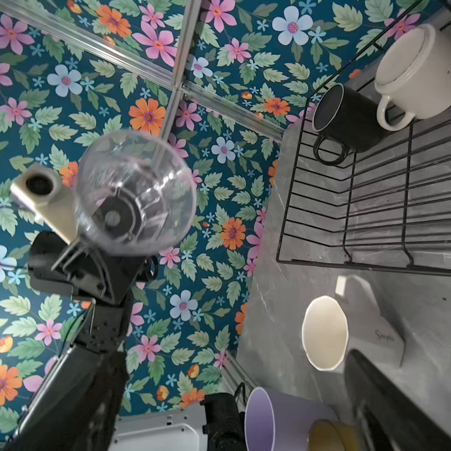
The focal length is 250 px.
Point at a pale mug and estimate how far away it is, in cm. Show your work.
Pixel: (421, 76)
Edges: (384, 55), (447, 108)
Apparent span = √((447 − 384)² + (108 − 55)²) = 82 px
Real span ≈ 10.7 cm
Distance from the camera = focal length × real span ÷ apparent span = 250 × 10.7 ÷ 82 = 32.6 cm
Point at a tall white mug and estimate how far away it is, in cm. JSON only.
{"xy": [338, 331], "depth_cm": 35.7}
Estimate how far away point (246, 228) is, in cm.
89.8
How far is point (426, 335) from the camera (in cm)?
31.4
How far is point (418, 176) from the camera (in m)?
0.380
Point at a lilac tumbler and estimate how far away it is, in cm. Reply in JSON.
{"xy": [280, 415], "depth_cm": 34.1}
